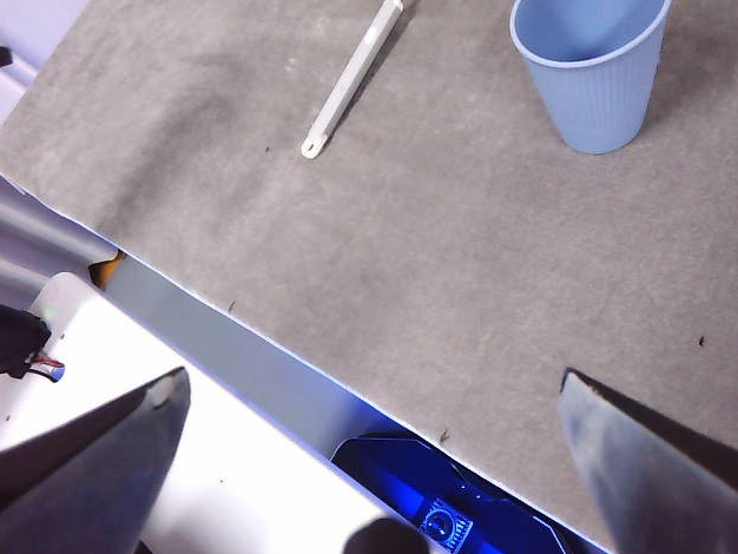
> Is the surface at [90, 442] less than 12 cm away from where the picture was taken? Format: JSON
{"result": true}
> Please report how much more distance separates the camera from the surface at [22, 156] than from the surface at [706, 223]. Measure in cm. Format: JSON
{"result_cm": 37.8}
> what depth is the surface at [106, 416] at
Measure in cm. Format: JSON
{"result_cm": 10.1}
> Can you tell if the surface at [147, 217] is closer to the camera than the surface at [6, 35]? Format: JSON
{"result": true}
> Please tell me the depth of the surface at [300, 137] as seen from the camera. Measure in cm. Format: JSON
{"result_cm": 49.8}
